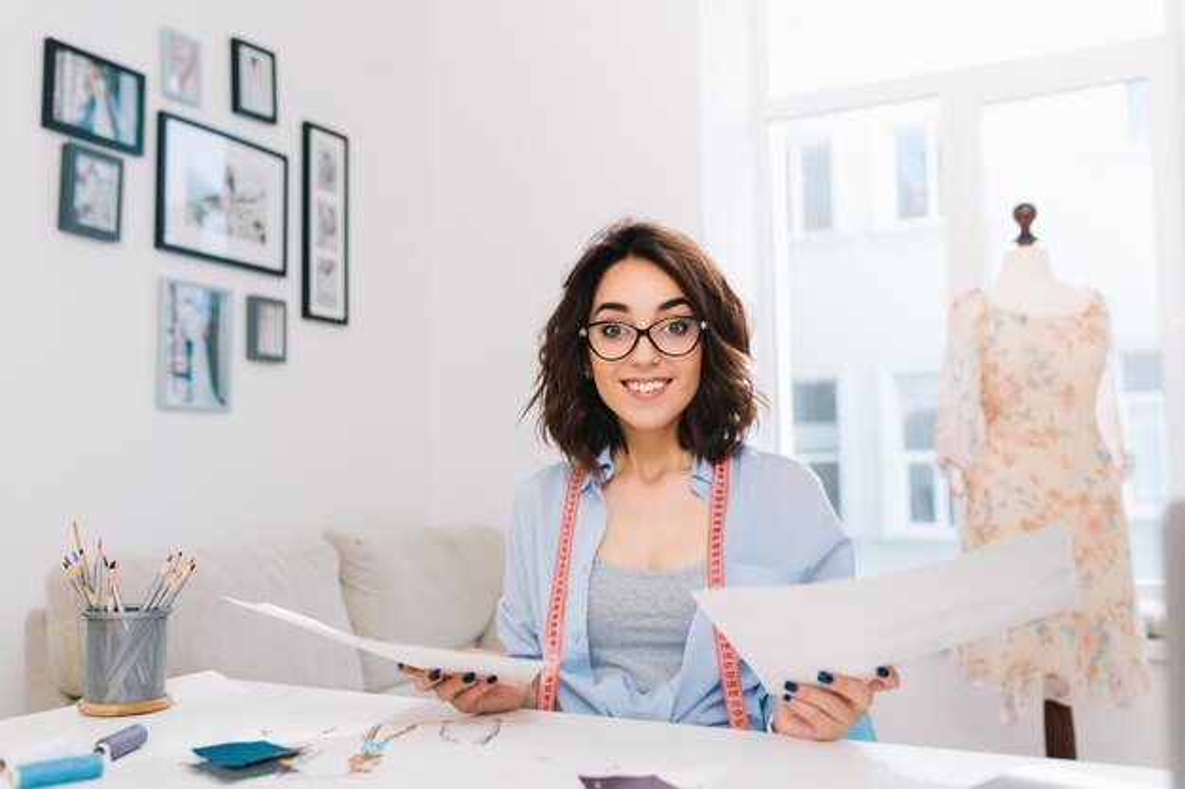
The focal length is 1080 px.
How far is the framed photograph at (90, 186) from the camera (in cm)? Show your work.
Endpoints: (91, 148), (88, 238)
Real size: about 19.9 cm
Apparent size = sqrt((91 - 88)^2 + (238 - 148)^2) = 90 px
Depth = focal length * real size / apparent size = 1080 * 19.9 / 90 = 238.8 cm
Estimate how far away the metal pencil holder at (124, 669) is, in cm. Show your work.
Endpoints: (127, 609), (127, 716)
Real size: about 12.2 cm
Apparent size = 716 - 609 = 107 px
Depth = focal length * real size / apparent size = 1080 * 12.2 / 107 = 123.1 cm
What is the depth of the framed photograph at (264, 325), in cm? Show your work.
Endpoints: (266, 297), (266, 362)
Real size: about 17.6 cm
Apparent size = 362 - 297 = 65 px
Depth = focal length * real size / apparent size = 1080 * 17.6 / 65 = 292.4 cm
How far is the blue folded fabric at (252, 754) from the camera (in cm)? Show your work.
Endpoints: (199, 760), (297, 748)
Real size: about 9.1 cm
Apparent size = sqrt((297 - 199)^2 + (760 - 748)^2) = 99 px
Depth = focal length * real size / apparent size = 1080 * 9.1 / 99 = 99.3 cm
